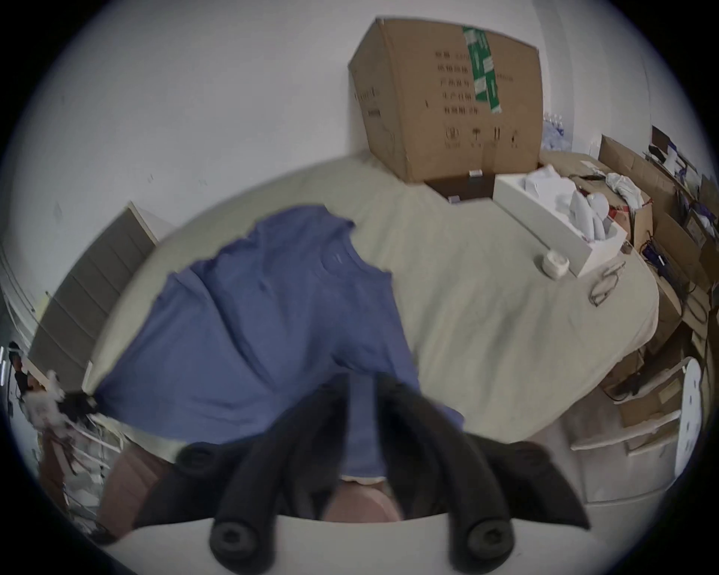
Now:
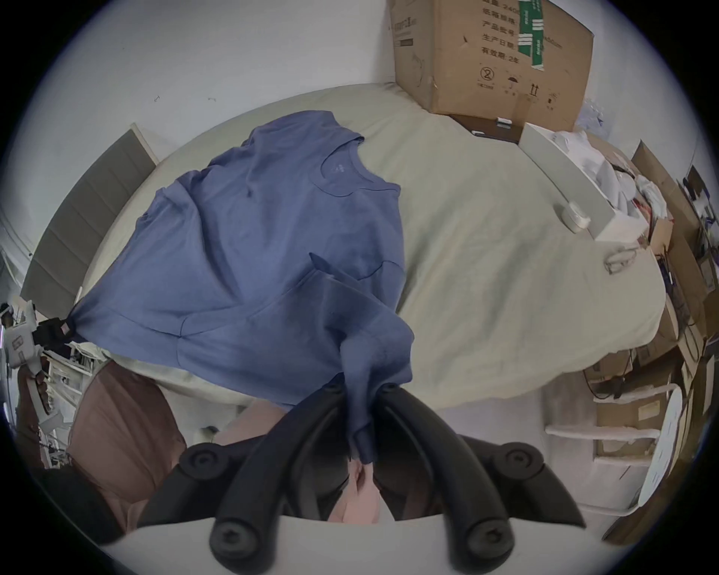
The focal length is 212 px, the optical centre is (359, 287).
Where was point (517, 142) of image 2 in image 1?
[490, 196]
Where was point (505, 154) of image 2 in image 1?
[481, 217]
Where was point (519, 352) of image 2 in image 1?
[513, 414]
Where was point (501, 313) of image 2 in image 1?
[494, 387]
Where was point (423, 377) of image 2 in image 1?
hidden
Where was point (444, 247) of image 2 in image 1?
[438, 339]
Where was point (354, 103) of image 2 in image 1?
[336, 184]
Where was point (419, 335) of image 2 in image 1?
hidden
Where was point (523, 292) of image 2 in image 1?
[512, 361]
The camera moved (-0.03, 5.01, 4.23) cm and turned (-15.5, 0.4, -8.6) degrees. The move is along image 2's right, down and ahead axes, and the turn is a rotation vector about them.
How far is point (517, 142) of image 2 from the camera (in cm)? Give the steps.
In image 1: (490, 196)
Lens distortion: too large to triangulate
Depth by eye ~ 32.2 cm
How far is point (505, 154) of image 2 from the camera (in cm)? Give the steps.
In image 1: (481, 217)
Lens distortion: too large to triangulate
Depth by eye ~ 29.2 cm
